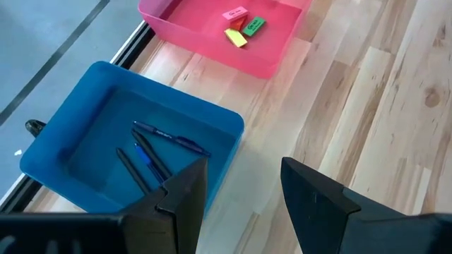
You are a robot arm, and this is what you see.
**Estimate how much forward motion is left before the fingertips draw even with the grey pen @ (x=188, y=144).
Options: 226mm | 859mm | 440mm**
226mm

**Find the distance between the yellow eraser @ (x=234, y=35) and the camera.
Options: 871mm | 93mm | 413mm | 196mm**
413mm

**For alignment with the green eraser @ (x=255, y=25), how should the TCP move sideways and vertically in the tool frame?
Options: left: 39mm, then down: 92mm | right: 39mm, then up: 92mm | right: 39mm, then down: 92mm | left: 39mm, then up: 92mm**
right: 39mm, then up: 92mm

**Gripper needs to go left or right to reach the grey pen @ (x=188, y=144)?
Options: left | right**
left

**In the robot's wrist image, does the tool tip move up or down to aim at the yellow eraser @ (x=234, y=35)?
Options: down | up**
up

**Tell me if the blue bin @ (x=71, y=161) is further right than the fingers.
Options: No | Yes**
No

**How far is the green eraser @ (x=255, y=25) from where the picture was taken?
Options: 174mm | 414mm | 269mm**
414mm

